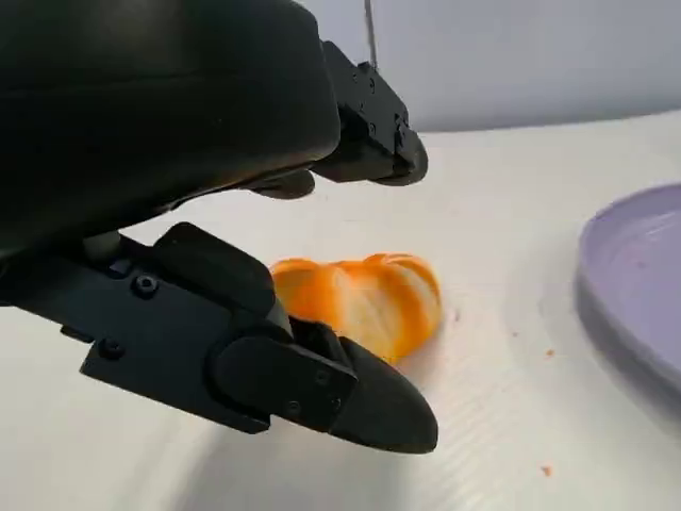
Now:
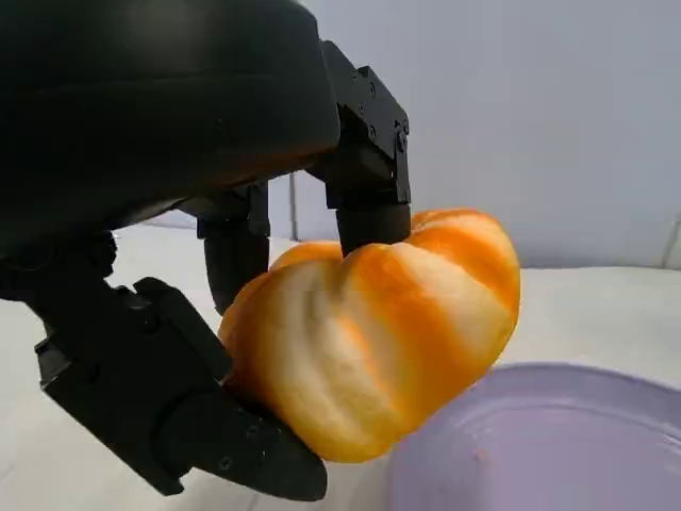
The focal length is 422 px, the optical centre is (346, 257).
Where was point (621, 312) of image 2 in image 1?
out of view
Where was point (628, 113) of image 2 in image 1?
out of view
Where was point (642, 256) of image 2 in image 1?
out of view
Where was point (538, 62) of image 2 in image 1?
out of view
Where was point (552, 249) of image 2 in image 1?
[660, 100]
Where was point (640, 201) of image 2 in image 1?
out of view
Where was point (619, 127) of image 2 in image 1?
out of view
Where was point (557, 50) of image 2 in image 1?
out of view
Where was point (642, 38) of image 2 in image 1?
out of view
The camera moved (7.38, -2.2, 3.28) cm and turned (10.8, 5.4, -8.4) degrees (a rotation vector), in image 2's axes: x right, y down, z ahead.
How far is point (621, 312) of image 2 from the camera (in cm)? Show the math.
In image 1: out of view, so can't triangulate
Estimated depth ~ 33.2 cm
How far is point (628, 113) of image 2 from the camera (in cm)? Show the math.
In image 1: out of view, so can't triangulate
Estimated depth ~ 34.9 cm
